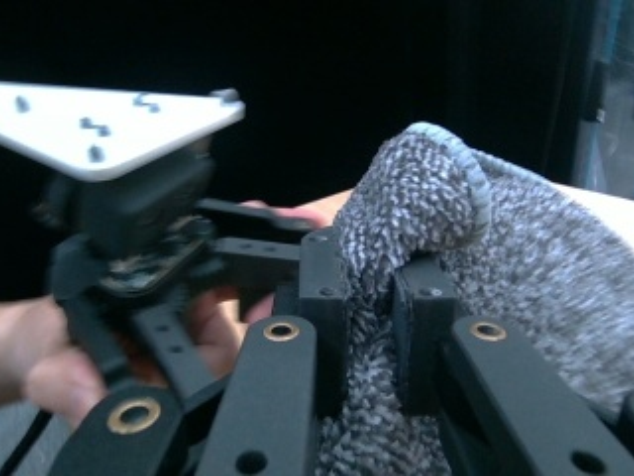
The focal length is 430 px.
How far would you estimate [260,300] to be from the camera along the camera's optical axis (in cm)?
19.4

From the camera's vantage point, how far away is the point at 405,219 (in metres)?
0.089

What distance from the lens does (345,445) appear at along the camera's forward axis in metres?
0.078

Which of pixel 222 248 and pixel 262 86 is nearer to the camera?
pixel 222 248

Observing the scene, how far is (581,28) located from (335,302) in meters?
1.474

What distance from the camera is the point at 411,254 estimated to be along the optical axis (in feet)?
0.294

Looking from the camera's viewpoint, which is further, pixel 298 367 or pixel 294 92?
pixel 294 92

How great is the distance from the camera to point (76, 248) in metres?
0.161

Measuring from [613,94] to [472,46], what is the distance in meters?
0.600

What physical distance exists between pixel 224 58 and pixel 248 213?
93.6cm

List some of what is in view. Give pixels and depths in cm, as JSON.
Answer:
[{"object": "cloth", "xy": [537, 288], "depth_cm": 12.4}]

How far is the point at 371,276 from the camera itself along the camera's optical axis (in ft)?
0.289

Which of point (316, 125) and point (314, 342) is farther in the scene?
point (316, 125)

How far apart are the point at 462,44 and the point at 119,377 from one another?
1491 mm

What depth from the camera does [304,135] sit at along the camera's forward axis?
1.213 metres

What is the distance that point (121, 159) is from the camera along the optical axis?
0.389 ft

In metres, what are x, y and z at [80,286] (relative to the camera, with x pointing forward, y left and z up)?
(0.146, 0.080, -0.016)

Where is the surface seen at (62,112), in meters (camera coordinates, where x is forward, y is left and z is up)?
(0.134, 0.079, 0.039)
